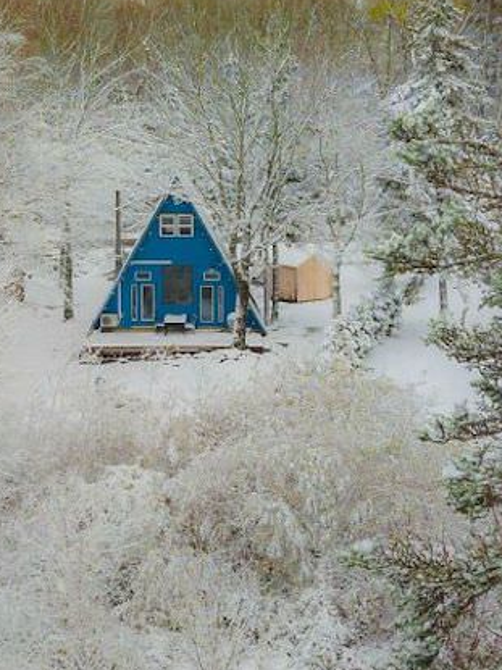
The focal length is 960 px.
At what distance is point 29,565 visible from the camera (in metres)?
15.4

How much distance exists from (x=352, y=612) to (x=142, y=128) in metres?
24.2

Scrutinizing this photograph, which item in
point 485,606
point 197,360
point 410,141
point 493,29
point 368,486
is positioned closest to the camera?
point 410,141

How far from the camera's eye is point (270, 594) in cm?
1622

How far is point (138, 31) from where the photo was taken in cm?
4405

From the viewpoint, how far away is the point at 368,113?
1345 inches

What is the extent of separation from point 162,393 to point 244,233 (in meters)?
8.86

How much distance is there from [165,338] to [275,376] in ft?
26.4

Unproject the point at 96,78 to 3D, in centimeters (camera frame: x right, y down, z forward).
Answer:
(-589, -972, 3577)

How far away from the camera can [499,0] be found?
4109 cm

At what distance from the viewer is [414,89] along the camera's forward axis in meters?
30.0

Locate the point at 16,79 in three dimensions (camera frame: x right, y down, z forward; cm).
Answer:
(-840, -915, 3360)

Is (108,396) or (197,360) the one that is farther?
(197,360)

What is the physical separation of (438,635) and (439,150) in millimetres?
3678

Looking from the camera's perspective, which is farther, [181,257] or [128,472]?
[181,257]

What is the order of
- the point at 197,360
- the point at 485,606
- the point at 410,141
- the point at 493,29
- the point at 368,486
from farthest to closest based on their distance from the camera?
the point at 493,29
the point at 197,360
the point at 368,486
the point at 485,606
the point at 410,141

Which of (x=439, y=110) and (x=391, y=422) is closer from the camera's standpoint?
(x=439, y=110)

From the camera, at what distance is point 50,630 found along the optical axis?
13.6 meters

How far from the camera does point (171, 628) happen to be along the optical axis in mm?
15132

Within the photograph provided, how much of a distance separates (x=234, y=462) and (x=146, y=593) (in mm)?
3197

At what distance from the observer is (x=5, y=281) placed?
21.4 metres

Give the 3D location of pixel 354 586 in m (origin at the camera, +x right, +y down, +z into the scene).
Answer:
(1.68, 4.16, 16.07)

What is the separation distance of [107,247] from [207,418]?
19010mm
